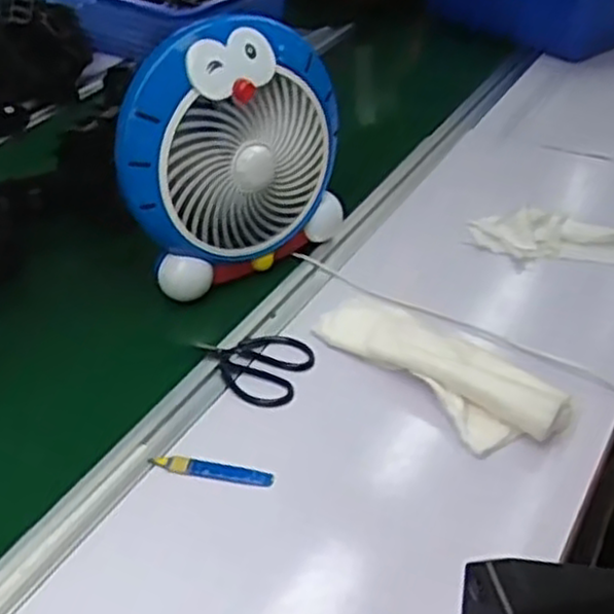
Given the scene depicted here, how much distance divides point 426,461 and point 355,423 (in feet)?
0.219

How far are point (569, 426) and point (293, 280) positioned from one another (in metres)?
0.320

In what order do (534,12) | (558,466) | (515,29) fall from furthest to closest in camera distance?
(515,29) > (534,12) > (558,466)

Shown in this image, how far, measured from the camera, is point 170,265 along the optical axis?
0.741 m

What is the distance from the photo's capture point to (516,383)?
2.064 ft

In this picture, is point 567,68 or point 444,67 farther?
point 444,67

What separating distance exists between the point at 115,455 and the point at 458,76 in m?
1.003

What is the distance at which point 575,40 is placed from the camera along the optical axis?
3.944 ft

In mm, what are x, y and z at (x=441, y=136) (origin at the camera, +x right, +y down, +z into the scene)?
(178, -226, 1032)

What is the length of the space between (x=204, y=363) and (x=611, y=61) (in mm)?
920

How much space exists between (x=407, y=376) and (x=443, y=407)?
0.149ft

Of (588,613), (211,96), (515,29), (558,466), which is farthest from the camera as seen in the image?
(515,29)

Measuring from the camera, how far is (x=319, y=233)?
827 mm

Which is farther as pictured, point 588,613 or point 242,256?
point 242,256

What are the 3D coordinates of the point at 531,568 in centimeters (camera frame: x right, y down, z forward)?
(9.0, 10.5, 30.8)

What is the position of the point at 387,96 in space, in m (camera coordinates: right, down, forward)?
(0.146, -0.387, 1.426)

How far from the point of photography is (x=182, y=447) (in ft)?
2.007

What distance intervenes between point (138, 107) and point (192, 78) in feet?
0.189

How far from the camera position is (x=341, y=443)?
62.3cm

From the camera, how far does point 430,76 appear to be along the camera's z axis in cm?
137.5

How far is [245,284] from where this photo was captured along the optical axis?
79.0 cm

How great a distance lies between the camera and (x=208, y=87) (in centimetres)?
66.8
